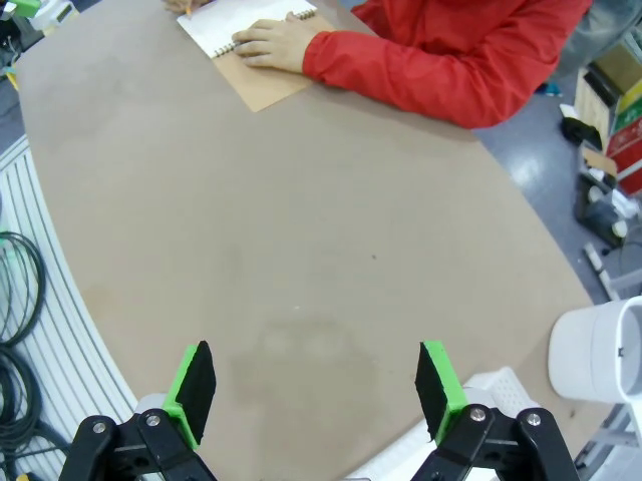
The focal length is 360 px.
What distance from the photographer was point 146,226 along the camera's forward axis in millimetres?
431

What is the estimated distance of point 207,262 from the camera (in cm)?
42.7

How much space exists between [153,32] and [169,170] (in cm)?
30.0

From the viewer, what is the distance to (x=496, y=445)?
81 mm

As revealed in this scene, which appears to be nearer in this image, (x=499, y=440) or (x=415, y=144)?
(x=499, y=440)

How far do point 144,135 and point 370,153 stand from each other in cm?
32.3

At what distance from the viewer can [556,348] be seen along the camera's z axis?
0.412 metres

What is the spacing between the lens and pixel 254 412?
387 millimetres

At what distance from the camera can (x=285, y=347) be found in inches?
16.12

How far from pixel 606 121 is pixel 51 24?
120.57 inches

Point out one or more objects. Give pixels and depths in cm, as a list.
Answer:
- notebook (233, 22): 52.3 cm

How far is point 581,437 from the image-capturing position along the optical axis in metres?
0.400

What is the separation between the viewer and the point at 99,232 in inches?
16.64

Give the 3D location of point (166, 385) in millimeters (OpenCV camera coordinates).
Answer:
(-185, 163, 385)

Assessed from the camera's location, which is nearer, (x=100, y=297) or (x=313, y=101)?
(x=100, y=297)

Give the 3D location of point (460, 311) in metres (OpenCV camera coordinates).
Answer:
(0.178, 0.080, 0.437)

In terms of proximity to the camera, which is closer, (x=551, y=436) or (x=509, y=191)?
(x=551, y=436)

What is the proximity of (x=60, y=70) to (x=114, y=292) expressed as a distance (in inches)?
17.60
